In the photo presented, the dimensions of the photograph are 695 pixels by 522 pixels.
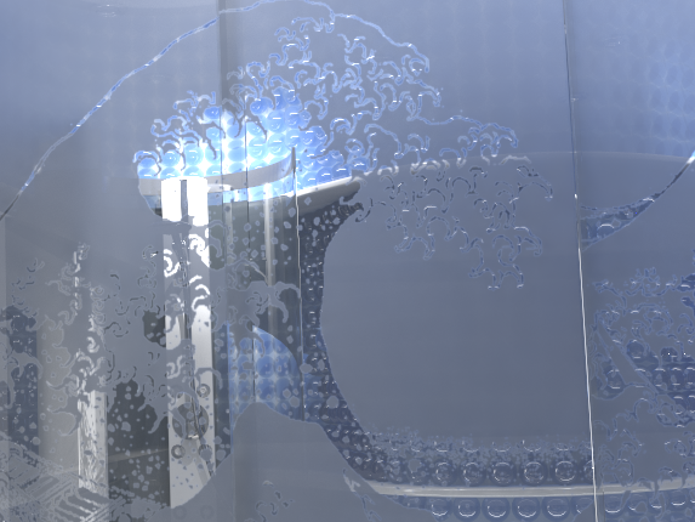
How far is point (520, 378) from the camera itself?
3.27 metres

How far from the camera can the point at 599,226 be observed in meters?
3.29

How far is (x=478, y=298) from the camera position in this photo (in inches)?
130

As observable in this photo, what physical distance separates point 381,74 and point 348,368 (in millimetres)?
916

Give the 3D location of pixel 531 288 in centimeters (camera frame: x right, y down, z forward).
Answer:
(55, 8, 330)

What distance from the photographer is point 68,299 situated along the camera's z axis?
3.36m

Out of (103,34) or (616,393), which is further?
(103,34)

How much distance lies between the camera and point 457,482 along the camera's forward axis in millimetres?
3241

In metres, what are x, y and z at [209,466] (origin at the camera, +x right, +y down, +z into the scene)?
(-0.43, 0.64, 3.29)

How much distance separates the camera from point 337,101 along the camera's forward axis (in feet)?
11.1

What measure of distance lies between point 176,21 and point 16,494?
1.59 metres

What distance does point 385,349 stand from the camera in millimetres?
3290

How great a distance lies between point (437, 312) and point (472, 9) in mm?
946

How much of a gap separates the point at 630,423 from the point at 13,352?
189 centimetres

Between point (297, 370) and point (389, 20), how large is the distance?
1128 mm

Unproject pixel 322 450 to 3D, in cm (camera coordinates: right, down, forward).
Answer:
(-8, 58, 326)

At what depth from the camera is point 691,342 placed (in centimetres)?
325

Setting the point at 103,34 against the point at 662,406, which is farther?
the point at 103,34

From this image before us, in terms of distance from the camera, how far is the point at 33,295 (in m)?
3.36

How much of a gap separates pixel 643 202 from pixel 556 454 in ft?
2.59
